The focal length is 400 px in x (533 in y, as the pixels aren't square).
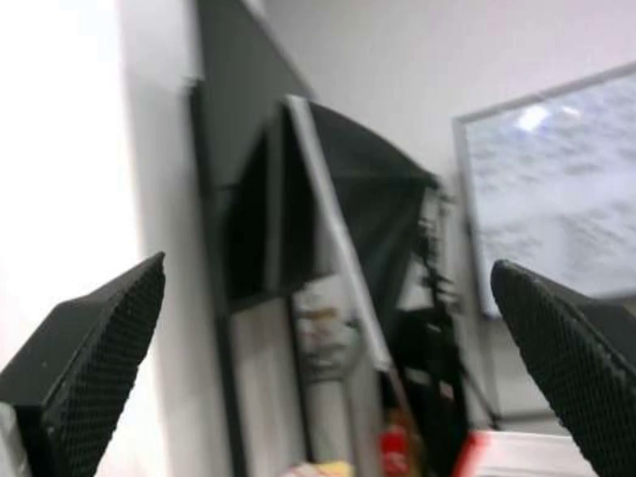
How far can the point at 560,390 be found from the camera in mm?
93

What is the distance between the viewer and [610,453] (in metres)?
0.079

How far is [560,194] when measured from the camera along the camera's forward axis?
7.176ft

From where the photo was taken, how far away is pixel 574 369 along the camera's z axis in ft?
0.291

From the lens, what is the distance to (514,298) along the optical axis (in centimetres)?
11.1
